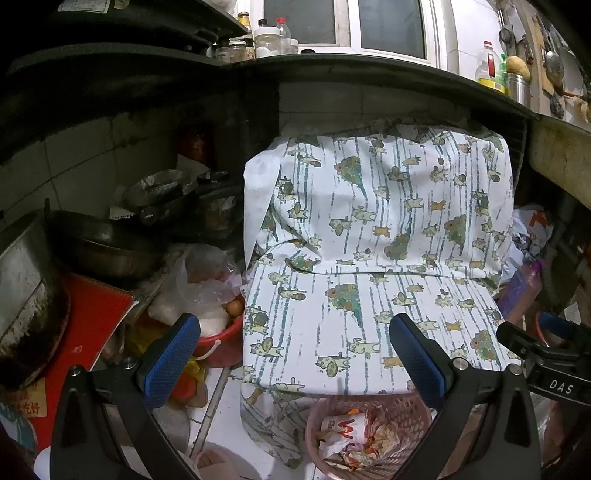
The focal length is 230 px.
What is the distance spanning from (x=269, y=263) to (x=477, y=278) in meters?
0.522

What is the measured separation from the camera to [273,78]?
55.0 centimetres

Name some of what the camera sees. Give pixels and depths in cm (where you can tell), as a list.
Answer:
- red-and-white paper cup (345, 430): 34.7 cm
- cat-print cloth (369, 258): 51.7 cm
- dark counter (369, 74): 40.6 cm
- pink mesh waste basket (414, 409)

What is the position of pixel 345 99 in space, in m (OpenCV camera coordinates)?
(0.171, -0.503, 0.632)

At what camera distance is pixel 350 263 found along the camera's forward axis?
51.0cm

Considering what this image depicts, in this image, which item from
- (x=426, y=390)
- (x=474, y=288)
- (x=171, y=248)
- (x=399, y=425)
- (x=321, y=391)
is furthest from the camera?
(x=171, y=248)

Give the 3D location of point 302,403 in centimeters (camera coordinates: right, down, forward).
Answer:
(1.4, 31.6, 38.6)

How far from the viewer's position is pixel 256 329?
14.14 inches

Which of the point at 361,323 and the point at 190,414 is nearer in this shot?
the point at 361,323

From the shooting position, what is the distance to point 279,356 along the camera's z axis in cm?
32.3

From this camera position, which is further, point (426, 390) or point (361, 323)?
point (361, 323)

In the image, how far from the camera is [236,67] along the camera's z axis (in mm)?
348

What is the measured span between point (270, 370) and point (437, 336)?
11.73 inches

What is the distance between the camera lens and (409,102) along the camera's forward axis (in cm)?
58.5

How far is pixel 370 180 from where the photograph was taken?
49.9cm

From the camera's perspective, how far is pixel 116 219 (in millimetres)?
419

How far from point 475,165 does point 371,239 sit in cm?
31.1

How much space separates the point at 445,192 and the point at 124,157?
89.4 centimetres
